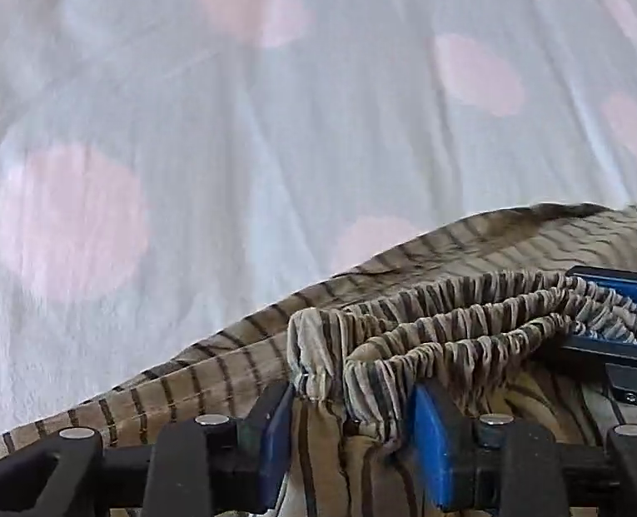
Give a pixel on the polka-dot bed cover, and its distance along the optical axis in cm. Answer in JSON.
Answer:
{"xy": [191, 24], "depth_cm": 30.2}

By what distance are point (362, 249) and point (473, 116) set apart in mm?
129

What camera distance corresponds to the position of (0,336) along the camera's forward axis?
0.650ft

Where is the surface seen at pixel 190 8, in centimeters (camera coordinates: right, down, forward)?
(-7.0, -13.2, 30.7)

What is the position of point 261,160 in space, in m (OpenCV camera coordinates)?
(-0.026, -0.044, 0.276)

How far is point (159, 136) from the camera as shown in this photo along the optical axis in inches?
10.35

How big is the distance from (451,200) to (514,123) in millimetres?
90

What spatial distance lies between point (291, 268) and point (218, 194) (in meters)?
0.044

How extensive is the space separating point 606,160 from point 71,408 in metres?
0.349

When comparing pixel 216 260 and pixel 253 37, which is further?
pixel 253 37

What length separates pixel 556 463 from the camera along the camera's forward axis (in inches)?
3.35

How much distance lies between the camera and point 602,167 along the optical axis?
0.370 metres

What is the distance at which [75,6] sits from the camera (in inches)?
11.10

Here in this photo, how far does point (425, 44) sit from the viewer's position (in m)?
0.363

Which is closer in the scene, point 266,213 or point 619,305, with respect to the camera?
point 619,305

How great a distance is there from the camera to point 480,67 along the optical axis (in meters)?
0.372

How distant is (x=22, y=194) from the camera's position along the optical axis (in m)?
0.227

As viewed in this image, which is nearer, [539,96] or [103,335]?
[103,335]
